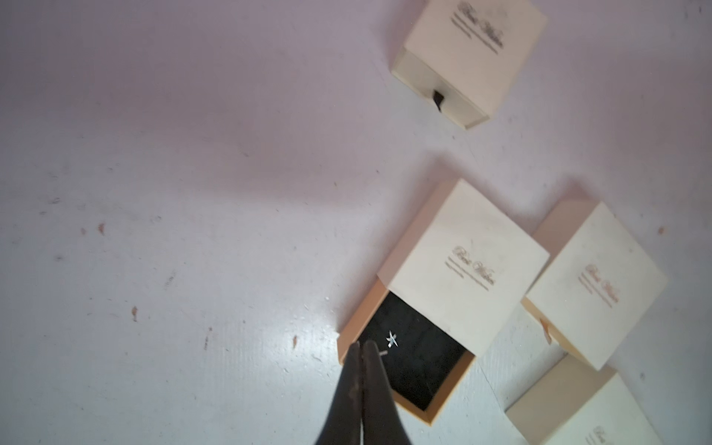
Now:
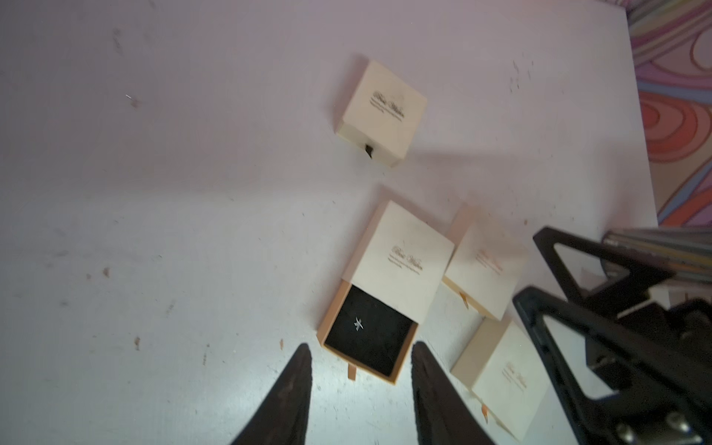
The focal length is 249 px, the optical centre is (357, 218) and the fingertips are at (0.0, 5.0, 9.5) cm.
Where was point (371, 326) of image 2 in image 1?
[409, 344]
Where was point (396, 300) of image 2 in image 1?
[449, 320]
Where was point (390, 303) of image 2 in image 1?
[438, 323]
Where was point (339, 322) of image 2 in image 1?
[367, 332]
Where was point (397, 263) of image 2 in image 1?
[458, 271]
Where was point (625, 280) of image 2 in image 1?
out of view
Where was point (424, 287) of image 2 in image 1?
[492, 308]
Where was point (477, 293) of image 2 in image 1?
[568, 326]
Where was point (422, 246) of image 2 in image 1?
[499, 252]
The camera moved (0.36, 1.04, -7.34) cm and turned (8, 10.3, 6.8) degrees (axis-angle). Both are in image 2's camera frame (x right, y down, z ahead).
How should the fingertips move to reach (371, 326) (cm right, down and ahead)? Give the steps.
Same point in image 1: (409, 344)
Lens distortion: small
Corrected for the turn = (409, 344) rotated by (-8, -10.3, -6.8) degrees = (383, 382)
Disparity in y = 382 − 326 = 56 px
Pixels from centre = 382 − 218 = 164 px
Depth = (focal length × move down − pixels from centre × move ahead) ÷ disparity = (249 × 1.04 − 164 × (-7.34)) ÷ 56 = (258.96 − (-1203.76)) ÷ 56 = 1462.72 ÷ 56 = 26.1 cm
Right of the camera ≈ 1.5 cm
Down from the camera ≈ 10.6 cm
From the fingertips = (right, down, depth) − fingertips = (1.5, 10.6, 26.1) − (0.0, 5.0, 9.5) = (1.5, 5.6, 16.6) cm
Between the fingers? no
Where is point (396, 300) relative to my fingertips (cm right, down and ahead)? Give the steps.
Same point in image 1: (449, 320)
Lens distortion: small
Corrected for the turn = (449, 320) rotated by (-8, -10.3, -6.8) degrees = (418, 347)
Disparity in y = 347 − 300 = 47 px
Pixels from centre = 347 − 218 = 129 px
Depth = (focal length × move down − pixels from centre × move ahead) ÷ disparity = (249 × 1.04 − 129 × (-7.34)) ÷ 47 = (258.96 − (-946.86)) ÷ 47 = 1205.82 ÷ 47 = 25.7 cm
Right of the camera ≈ 4.1 cm
Down from the camera ≈ 7.9 cm
From the fingertips = (right, down, depth) − fingertips = (4.1, 7.9, 25.7) − (0.0, 5.0, 9.5) = (4.1, 2.9, 16.2) cm
Between the fingers? no
